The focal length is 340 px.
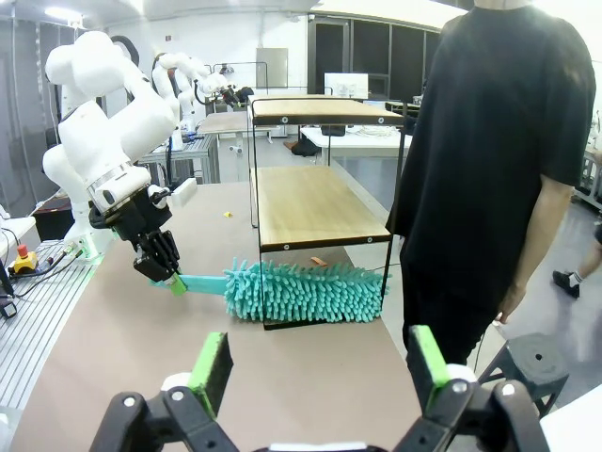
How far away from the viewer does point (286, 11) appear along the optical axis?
5376 mm

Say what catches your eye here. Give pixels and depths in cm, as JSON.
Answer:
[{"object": "person", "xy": [498, 141], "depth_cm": 47.7}]

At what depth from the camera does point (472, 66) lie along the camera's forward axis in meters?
0.483

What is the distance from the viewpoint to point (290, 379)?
0.448 m

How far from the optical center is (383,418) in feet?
1.226

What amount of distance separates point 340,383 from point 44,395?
0.467 metres

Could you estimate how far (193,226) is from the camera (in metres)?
0.950

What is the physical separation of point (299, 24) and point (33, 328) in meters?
6.387

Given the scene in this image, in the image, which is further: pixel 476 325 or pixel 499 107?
pixel 476 325

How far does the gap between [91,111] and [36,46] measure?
16.224 ft

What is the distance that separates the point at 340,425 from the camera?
372 millimetres

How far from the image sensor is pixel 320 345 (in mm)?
505

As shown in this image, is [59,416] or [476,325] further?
[476,325]

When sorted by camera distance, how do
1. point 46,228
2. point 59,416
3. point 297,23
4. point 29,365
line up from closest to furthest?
point 59,416, point 29,365, point 46,228, point 297,23

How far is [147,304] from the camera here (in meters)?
0.624

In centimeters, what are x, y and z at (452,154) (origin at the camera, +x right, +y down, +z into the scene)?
(28.5, -14.8, 56.3)

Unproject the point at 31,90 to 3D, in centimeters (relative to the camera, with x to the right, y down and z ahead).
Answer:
(-355.6, -197.0, 334.5)

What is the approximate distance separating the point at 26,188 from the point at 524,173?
4929 millimetres
